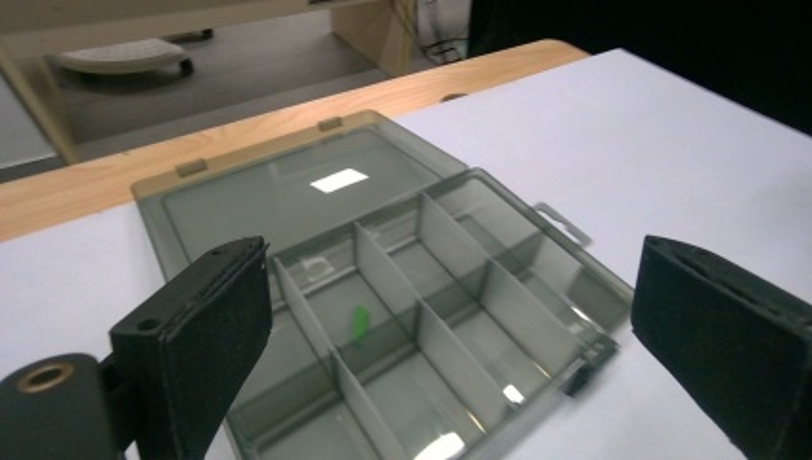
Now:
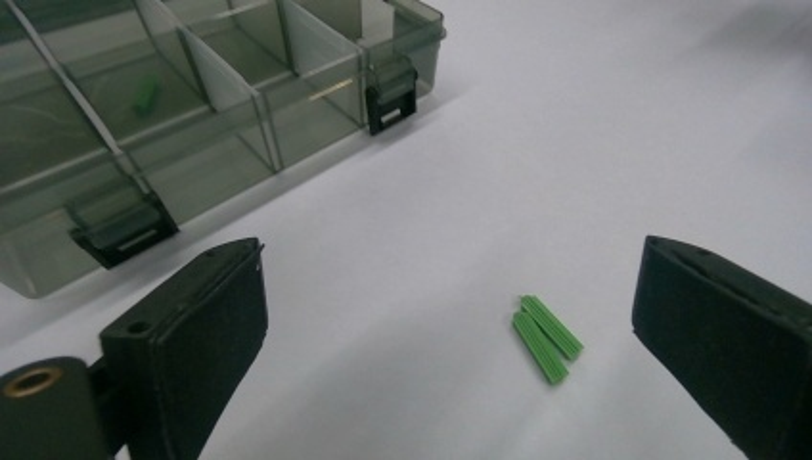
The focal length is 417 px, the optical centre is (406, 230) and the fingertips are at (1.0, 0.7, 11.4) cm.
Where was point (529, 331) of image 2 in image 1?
out of view
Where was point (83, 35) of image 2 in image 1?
[310, 262]
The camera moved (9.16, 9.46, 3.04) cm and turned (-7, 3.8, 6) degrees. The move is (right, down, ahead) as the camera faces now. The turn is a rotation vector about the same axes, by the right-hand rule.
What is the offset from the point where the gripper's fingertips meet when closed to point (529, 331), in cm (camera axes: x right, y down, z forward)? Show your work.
Match in image 1: out of view, so can't triangulate
Depth ≈ 14.2 cm
Right of the camera = (x - centre x) · depth / focal length = (529 - 406) · 14.2 / 417 = 4.2 cm
Down from the camera = (y - centre y) · depth / focal length = (331 - 230) · 14.2 / 417 = 3.4 cm
From the fingertips = (right, down, depth) - fingertips = (4.2, 3.4, 14.2) - (1.0, 0.7, 11.4) = (3.2, 2.7, 2.8) cm
Would closing now pinch that exact spot? no
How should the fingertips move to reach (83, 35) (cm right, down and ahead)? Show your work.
Match in image 1: (310, 262)
Lens distortion: small
Corrected for the turn = (310, 262) rotated by (7, -3.8, -6) degrees = (282, 223)
Parallax in x = 282 - 83 = 199 px
Pixels from centre = 282 - 406 = -124 px
Depth = (focal length · move right - pixels from centre · move ahead) / parallax = (417 · 9.16 - (-124) · 3.04) / 199 = (3819.72 - (-376.96)) / 199 = 4196.68 / 199 = 21.1 cm
Right of the camera ≈ -16.5 cm
Down from the camera ≈ -10.0 cm
From the fingertips = (right, down, depth) - fingertips = (-16.5, -10.0, 21.1) - (1.0, 0.7, 11.4) = (-17.5, -10.7, 9.7) cm
Would closing now pinch that exact spot? no
